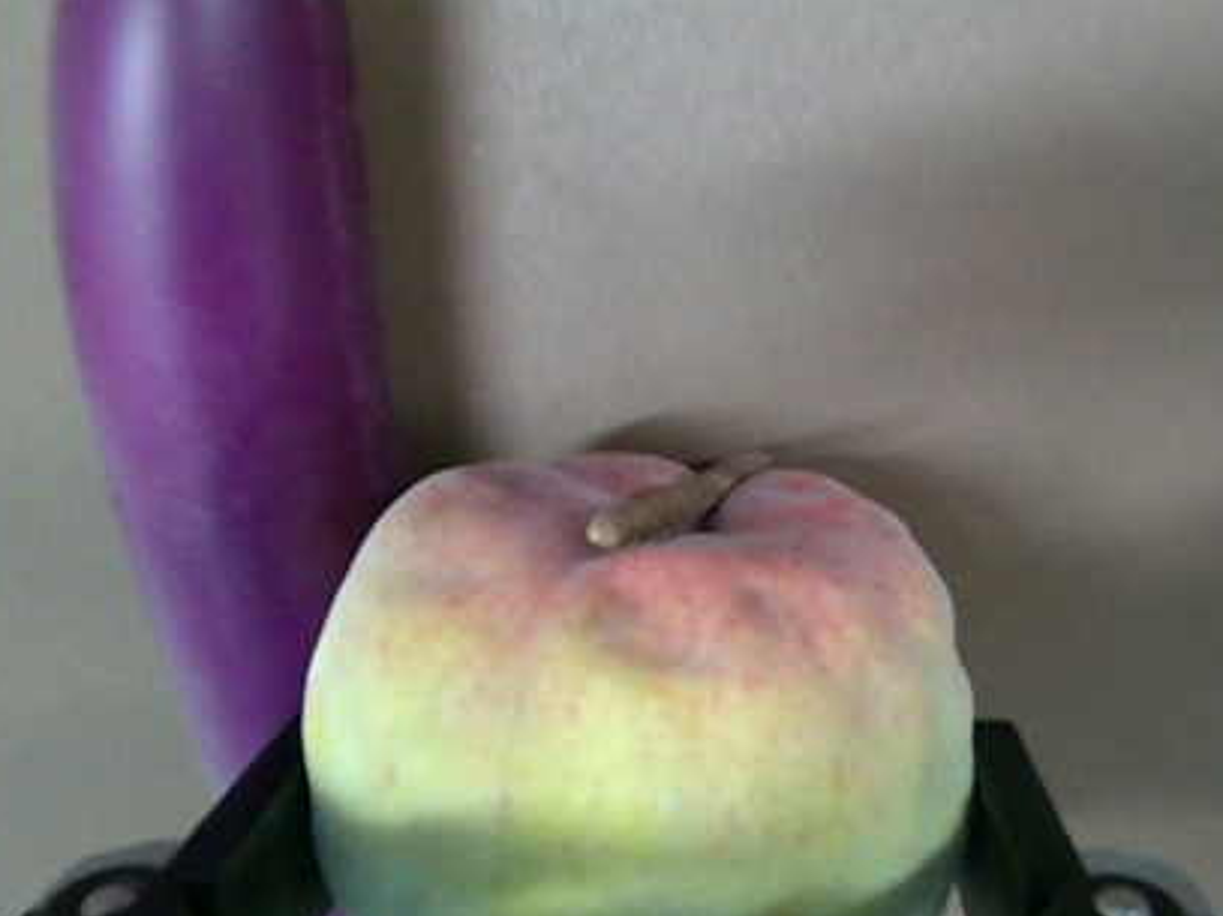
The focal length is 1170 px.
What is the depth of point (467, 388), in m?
0.180
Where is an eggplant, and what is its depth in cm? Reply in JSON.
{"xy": [205, 136], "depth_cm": 14.0}
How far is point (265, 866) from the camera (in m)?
0.124
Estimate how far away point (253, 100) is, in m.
0.141
